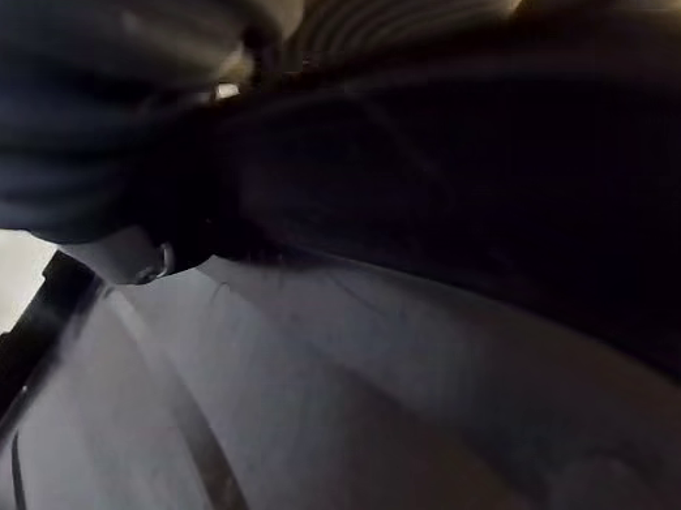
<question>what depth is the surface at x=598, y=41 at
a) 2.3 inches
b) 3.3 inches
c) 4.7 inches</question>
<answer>b)</answer>
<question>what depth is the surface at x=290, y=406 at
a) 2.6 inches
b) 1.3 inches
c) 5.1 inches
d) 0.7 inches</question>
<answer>c)</answer>
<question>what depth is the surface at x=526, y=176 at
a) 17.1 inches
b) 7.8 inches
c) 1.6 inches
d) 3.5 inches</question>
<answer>d)</answer>
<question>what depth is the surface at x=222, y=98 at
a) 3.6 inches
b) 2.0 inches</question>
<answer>a)</answer>
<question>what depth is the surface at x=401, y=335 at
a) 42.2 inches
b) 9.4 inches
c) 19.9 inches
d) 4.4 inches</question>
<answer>d)</answer>
